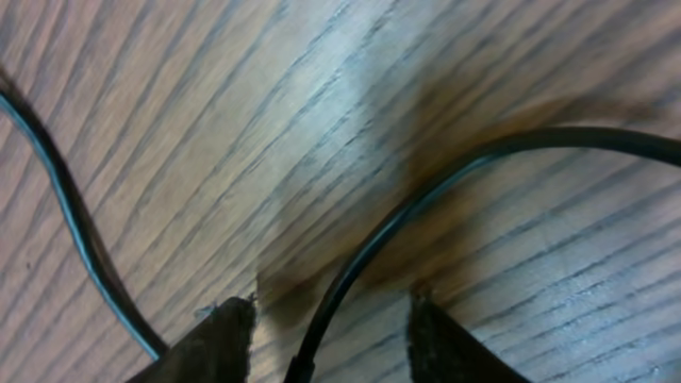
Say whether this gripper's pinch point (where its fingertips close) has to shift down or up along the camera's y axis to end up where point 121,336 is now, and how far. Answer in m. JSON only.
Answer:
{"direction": "down", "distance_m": 0.021}

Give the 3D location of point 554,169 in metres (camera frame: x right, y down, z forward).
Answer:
(0.051, -0.005, 0.081)

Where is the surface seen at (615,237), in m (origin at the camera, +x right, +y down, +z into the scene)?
(0.066, 0.011, 0.081)

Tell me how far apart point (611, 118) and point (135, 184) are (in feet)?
0.430

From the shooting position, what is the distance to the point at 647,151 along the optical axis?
0.073 meters

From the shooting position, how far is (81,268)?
0.126m

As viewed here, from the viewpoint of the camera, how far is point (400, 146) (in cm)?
8.8

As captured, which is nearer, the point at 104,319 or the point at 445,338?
the point at 445,338

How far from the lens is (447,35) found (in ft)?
0.260

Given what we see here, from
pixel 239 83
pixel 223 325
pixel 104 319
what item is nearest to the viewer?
pixel 223 325

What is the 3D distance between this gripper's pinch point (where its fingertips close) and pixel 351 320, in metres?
0.011

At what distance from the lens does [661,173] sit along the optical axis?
0.250 feet

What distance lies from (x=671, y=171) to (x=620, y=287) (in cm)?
3.0

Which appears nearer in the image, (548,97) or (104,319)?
(548,97)

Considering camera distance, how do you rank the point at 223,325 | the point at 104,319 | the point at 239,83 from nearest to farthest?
the point at 223,325
the point at 239,83
the point at 104,319

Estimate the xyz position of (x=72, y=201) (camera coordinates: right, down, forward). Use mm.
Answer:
(-91, 4, 117)

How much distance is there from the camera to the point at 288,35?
0.287 feet

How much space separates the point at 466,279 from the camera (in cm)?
9.2

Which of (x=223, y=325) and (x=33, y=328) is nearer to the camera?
(x=223, y=325)

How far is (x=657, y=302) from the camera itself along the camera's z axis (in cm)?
8.3

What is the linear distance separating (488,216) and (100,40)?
120 millimetres

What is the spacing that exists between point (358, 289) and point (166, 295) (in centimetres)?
6.8

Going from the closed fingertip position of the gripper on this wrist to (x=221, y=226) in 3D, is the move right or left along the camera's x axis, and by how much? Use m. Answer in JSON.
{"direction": "left", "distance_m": 0.036}

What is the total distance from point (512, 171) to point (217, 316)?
77 millimetres

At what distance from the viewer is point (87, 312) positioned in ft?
0.429

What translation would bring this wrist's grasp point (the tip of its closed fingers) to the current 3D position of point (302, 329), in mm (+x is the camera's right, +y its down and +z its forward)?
(-11, 9, 14)

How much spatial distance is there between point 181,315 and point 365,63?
0.338ft
